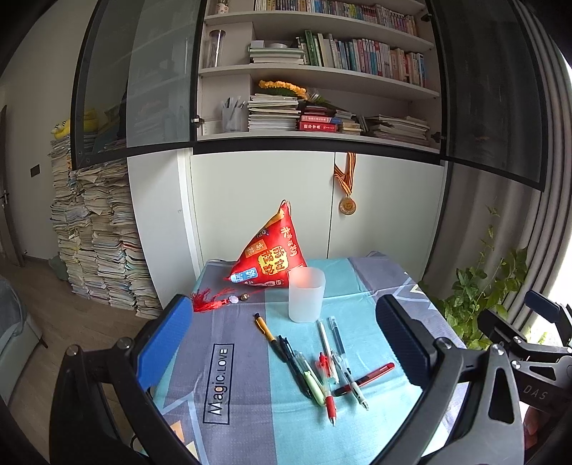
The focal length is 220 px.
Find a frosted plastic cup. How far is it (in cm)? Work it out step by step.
Pixel: (299, 307)
Edge pixels: (289, 294), (323, 294)
Span in the image = 323 − 289 = 34 px
Actual span ≈ 6.4 cm
Depth = focal length × actual span / span in the image = 220 × 6.4 / 34 = 41.4 cm
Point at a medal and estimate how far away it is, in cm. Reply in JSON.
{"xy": [346, 178], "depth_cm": 75.4}
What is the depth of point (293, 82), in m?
0.79
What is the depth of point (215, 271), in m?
0.58
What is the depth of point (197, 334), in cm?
36.8
